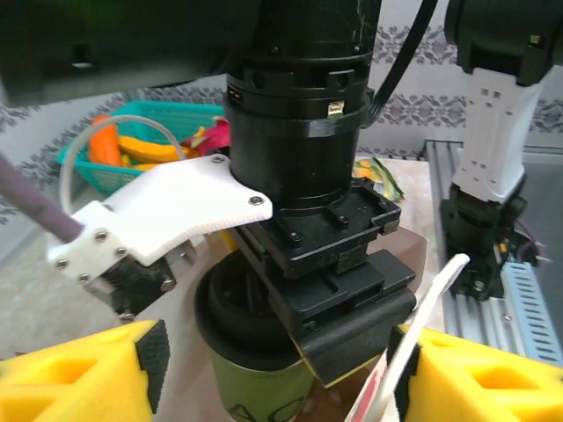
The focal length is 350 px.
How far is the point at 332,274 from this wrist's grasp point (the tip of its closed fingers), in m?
0.05

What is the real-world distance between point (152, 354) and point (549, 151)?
86.6cm

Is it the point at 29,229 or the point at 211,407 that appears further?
the point at 29,229

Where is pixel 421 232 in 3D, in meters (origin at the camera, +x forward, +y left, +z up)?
(0.572, -0.242, -0.031)

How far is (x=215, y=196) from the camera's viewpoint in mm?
138

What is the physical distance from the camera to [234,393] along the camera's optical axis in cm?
20.8

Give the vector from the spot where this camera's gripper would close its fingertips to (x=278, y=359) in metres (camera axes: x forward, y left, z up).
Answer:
(0.081, -0.001, -0.039)

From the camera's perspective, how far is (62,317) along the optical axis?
1.664 feet

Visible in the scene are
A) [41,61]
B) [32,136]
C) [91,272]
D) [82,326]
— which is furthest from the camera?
[32,136]

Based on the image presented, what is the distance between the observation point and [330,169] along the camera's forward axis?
0.447 feet

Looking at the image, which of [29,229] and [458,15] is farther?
[29,229]

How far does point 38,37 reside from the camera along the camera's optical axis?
0.201ft

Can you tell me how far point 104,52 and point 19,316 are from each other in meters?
0.59

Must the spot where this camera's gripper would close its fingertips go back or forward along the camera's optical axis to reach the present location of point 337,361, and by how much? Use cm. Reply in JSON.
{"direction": "forward", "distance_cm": 4.4}

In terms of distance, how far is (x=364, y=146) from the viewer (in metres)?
0.83

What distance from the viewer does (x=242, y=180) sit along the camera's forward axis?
147mm

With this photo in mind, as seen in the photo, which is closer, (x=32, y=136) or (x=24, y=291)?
(x=24, y=291)

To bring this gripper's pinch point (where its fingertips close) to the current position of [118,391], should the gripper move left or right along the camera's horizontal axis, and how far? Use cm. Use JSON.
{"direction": "left", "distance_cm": 3.4}

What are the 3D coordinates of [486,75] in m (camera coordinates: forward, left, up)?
(0.305, -0.188, 0.124)

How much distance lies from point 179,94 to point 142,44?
858 mm

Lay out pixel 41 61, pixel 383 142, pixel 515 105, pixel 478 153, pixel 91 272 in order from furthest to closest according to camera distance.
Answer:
pixel 383 142
pixel 478 153
pixel 515 105
pixel 91 272
pixel 41 61

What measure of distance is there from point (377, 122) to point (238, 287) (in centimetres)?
67.7

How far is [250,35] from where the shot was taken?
0.10m

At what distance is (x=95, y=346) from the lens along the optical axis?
2.97 inches

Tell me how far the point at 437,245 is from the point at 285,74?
0.52 metres

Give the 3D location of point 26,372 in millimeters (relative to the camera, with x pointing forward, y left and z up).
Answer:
(66, 48, -31)

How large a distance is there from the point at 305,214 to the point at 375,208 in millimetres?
31
